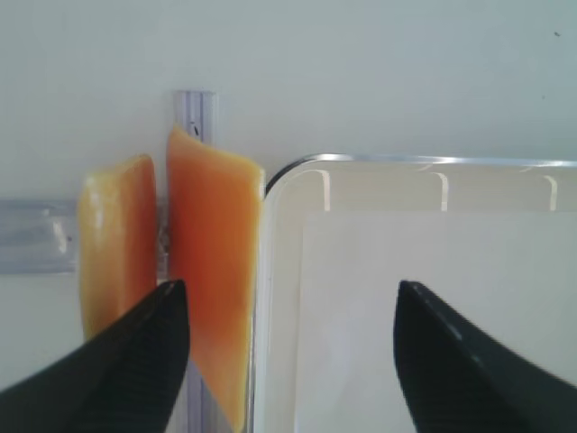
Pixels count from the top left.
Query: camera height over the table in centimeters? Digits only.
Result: 20.8
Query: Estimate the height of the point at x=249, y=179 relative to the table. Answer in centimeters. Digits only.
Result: 8.5
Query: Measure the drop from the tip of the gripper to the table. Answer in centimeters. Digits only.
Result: 9.8
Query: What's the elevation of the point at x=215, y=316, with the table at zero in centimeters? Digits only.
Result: 6.8
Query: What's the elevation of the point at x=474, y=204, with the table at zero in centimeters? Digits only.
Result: 0.0
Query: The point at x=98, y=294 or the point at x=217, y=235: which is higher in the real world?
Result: point at x=98, y=294
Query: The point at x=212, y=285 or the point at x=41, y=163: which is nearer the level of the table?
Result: point at x=41, y=163
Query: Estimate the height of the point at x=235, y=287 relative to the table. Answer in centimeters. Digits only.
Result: 8.2
